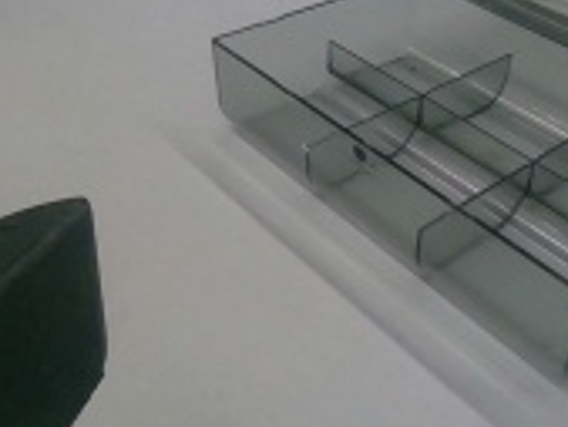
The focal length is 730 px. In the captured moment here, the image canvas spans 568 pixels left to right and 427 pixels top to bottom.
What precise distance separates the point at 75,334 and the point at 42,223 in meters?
0.01

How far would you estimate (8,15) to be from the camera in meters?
0.41

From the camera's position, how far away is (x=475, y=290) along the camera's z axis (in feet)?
0.74

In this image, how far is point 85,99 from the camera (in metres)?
0.34

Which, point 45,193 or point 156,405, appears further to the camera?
point 45,193

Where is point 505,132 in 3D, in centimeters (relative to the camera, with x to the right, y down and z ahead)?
(9.9, -3.6, 31.5)

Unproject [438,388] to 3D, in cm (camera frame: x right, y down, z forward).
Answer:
(4.7, 5.2, 21.8)

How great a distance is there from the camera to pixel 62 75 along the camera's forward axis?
1.168 feet

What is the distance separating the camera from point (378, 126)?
11.29 inches

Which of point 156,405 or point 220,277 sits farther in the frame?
point 220,277

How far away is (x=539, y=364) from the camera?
222mm

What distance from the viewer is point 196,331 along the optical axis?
0.24 metres

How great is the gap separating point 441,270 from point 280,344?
5.7 cm

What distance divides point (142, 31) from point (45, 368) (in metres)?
0.34

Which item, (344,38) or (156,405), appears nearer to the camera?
(156,405)

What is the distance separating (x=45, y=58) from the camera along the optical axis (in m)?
0.37

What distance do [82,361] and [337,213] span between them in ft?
0.65

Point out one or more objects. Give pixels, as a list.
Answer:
- box (489, 169)
